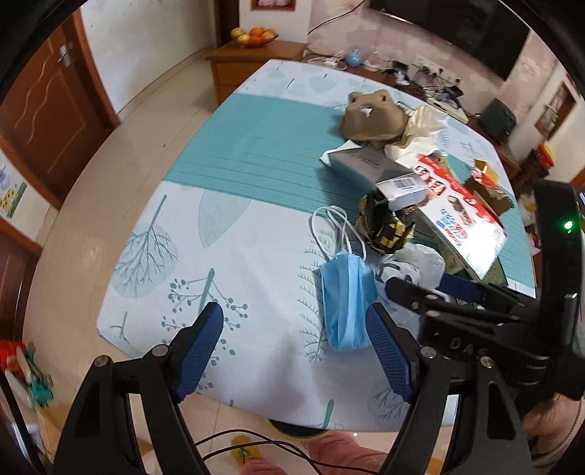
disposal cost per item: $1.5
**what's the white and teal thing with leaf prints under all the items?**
It's a tablecloth.

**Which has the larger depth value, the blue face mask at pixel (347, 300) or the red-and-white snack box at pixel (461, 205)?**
the red-and-white snack box

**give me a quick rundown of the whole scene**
A table with a leaf-print tablecloth has a pile of packaging, crumpled wrappers and a blue face mask towards its right side. Black gripper parts show at the bottom and right. Behind it are a tiled floor, a wooden door and some cluttered furniture with a dark screen.

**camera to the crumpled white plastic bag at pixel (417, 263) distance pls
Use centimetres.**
approx. 17.2 cm

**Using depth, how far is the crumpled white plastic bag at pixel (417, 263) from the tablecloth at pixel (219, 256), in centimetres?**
approx. 18.4 cm

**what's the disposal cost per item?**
$1.5

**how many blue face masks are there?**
just one

